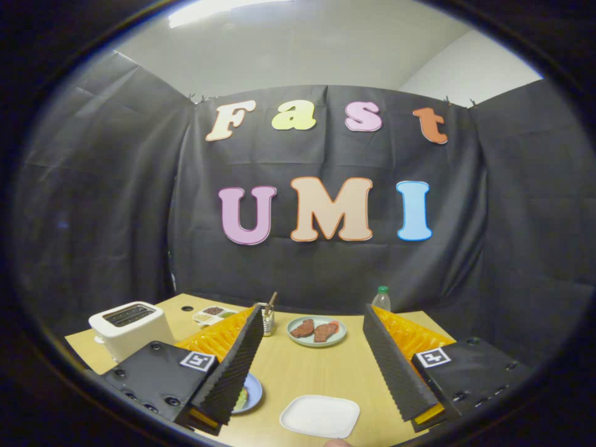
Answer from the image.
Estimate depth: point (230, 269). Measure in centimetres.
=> The depth is 93.1 centimetres.
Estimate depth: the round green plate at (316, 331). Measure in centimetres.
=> The depth is 57.6 centimetres.
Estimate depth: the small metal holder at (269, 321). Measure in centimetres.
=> The depth is 59.6 centimetres.
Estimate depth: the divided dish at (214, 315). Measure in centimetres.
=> The depth is 63.9 centimetres.
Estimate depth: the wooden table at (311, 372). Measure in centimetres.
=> The depth is 38.1 centimetres.
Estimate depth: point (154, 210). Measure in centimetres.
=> The depth is 84.3 centimetres.
